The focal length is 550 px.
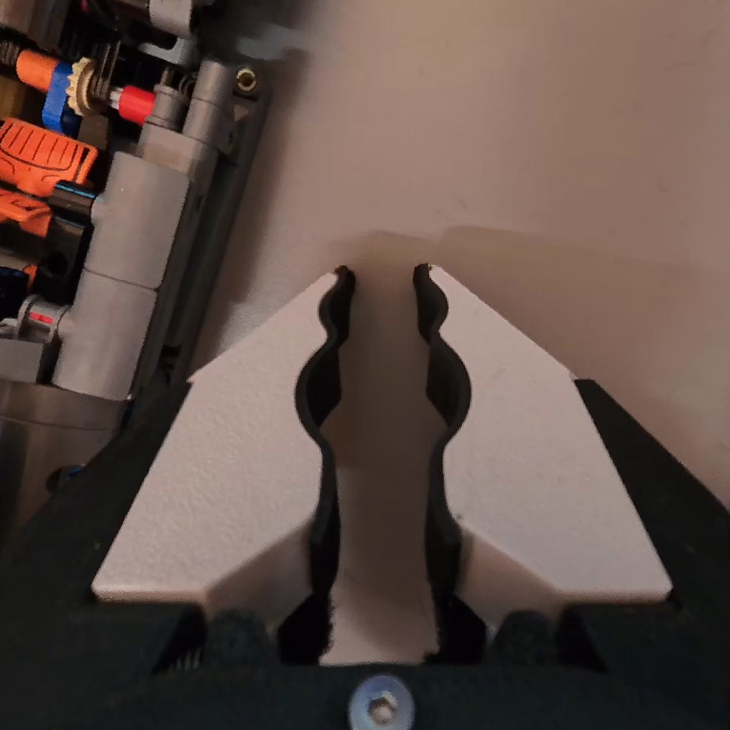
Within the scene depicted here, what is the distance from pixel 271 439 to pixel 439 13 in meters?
0.12

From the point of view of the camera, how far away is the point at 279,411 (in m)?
0.09

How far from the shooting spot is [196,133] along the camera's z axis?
11.3 centimetres

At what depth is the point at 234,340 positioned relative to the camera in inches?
6.34

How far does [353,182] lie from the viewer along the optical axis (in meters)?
0.15

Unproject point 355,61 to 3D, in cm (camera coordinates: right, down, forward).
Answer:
(-0.2, -8.2, 14.2)

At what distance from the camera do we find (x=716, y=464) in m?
0.16

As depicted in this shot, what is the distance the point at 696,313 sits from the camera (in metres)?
0.15

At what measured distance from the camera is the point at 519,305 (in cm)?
15.4

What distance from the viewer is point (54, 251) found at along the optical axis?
0.12 metres

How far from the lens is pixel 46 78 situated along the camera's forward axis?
119 mm

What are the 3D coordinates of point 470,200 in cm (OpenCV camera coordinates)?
(3.0, -4.6, 14.8)

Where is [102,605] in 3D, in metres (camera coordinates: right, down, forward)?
(-0.029, 0.027, 0.065)

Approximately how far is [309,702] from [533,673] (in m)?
0.02

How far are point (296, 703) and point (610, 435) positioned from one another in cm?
5.7
